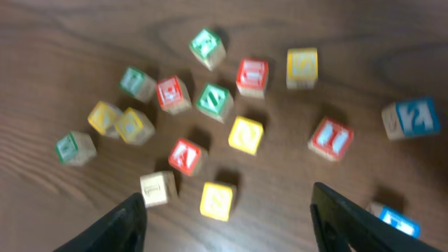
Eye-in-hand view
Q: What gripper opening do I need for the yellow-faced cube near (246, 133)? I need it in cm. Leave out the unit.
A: 3.1
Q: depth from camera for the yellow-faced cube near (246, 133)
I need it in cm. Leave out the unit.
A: 23.5
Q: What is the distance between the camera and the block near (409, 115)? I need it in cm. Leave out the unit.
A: 20.5
